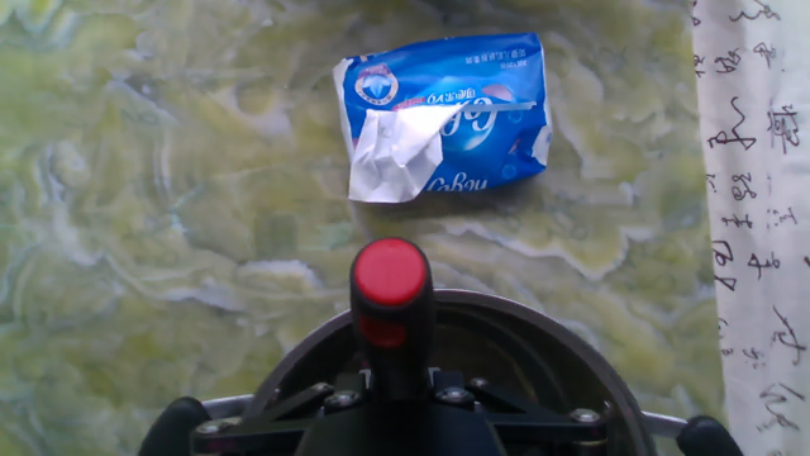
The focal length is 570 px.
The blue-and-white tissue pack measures 14.2 centimetres across.
